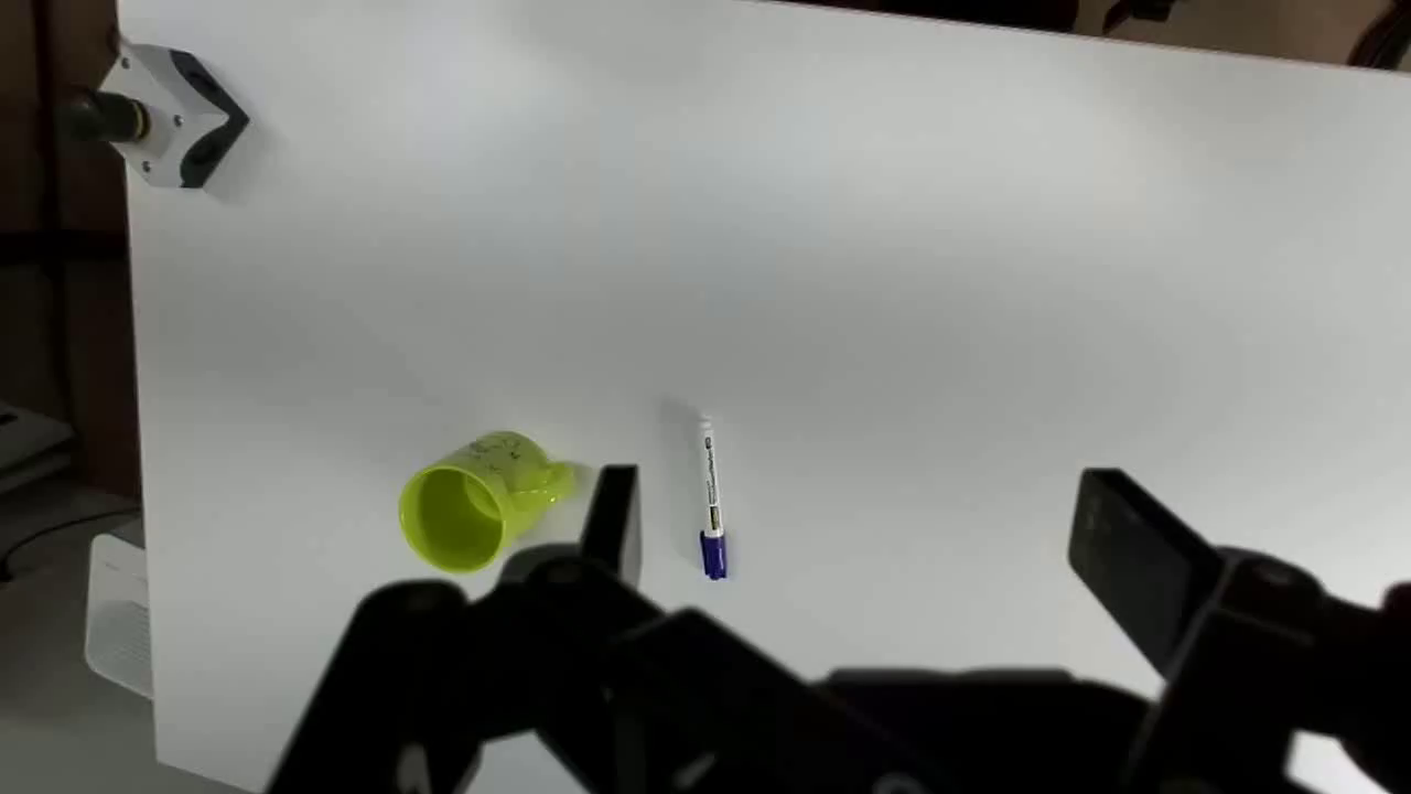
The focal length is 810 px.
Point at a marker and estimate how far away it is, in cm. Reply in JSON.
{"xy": [712, 538], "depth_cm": 65.3}
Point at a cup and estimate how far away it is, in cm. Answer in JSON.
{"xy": [482, 519], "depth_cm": 66.8}
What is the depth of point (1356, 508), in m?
0.55
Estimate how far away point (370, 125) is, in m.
0.63
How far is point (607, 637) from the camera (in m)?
0.10
